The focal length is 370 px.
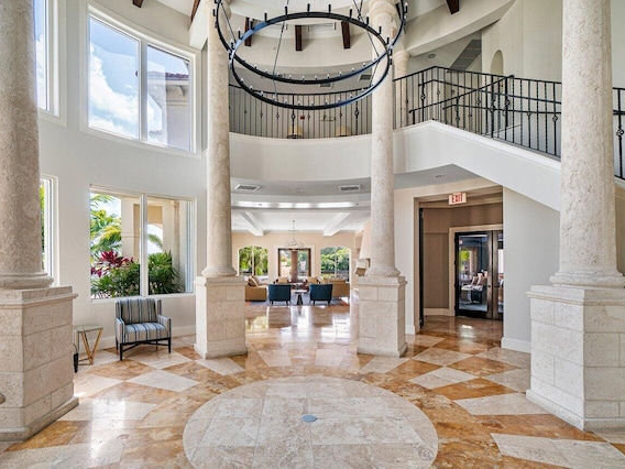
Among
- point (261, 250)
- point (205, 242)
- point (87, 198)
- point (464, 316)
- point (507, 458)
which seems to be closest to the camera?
point (507, 458)

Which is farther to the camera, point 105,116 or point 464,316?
point 464,316

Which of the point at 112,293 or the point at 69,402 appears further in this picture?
the point at 112,293

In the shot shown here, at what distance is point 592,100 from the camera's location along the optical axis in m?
3.64

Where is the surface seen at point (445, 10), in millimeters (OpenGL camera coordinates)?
(2735, 4627, -7682)

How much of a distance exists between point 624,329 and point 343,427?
2.76 m

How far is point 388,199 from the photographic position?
6.10 metres

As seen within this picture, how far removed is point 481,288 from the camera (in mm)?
9418

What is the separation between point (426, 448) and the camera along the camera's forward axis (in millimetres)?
3164

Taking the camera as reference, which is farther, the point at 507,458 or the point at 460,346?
the point at 460,346

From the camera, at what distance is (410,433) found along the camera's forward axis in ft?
11.2

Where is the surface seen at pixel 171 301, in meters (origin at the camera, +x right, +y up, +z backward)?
(-2.80, -1.32, -7.27)

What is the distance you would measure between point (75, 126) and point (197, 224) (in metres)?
2.71

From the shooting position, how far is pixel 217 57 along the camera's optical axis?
5965 mm

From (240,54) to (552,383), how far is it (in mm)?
8736

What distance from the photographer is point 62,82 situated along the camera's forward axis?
579cm

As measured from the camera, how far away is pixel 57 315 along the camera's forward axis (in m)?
3.71

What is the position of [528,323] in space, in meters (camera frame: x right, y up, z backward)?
(3.68, -1.51, -6.37)

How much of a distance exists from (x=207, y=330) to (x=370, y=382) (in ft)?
8.54

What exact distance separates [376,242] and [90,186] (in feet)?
16.3

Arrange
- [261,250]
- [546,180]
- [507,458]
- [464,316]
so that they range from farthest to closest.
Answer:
[261,250], [464,316], [546,180], [507,458]

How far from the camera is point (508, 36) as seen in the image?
7.12 meters

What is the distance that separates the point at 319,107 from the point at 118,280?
5106mm
